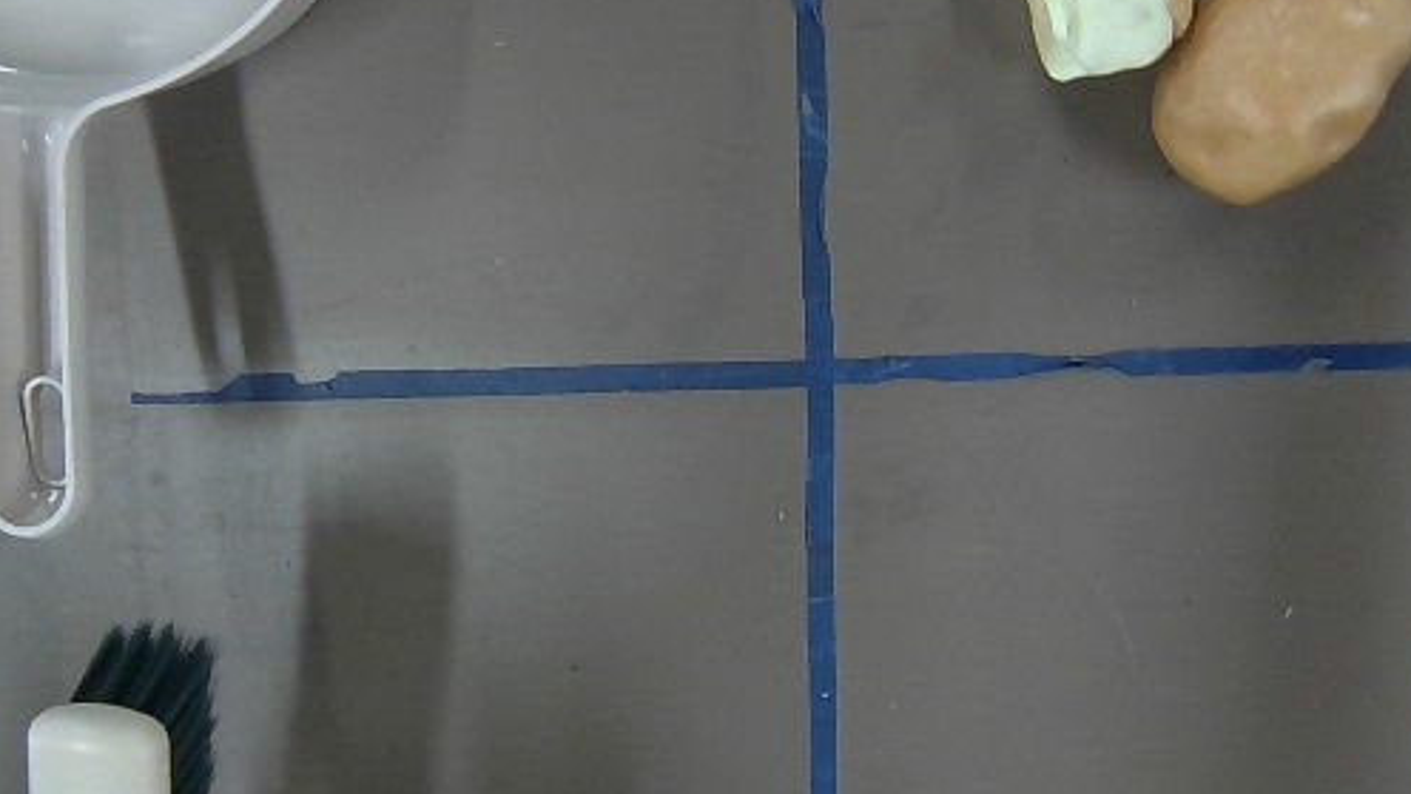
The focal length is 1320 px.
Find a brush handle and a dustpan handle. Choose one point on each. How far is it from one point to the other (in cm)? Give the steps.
Brush handle: pixel (98, 758), depth ≈ 38.0 cm
Dustpan handle: pixel (29, 177), depth ≈ 41.0 cm
Offset across the image ≈ 17.5 cm
Depth offset = 41.0 - 38.0 = 3.0 cm
Straight-line distance = sqrt(offset across the image^2 + depth offset^2) = sqrt(17.5^2 + 3.0^2) = 17.8 cm
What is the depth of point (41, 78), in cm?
46.5
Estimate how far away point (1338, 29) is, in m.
0.402
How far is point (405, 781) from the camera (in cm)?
50.4
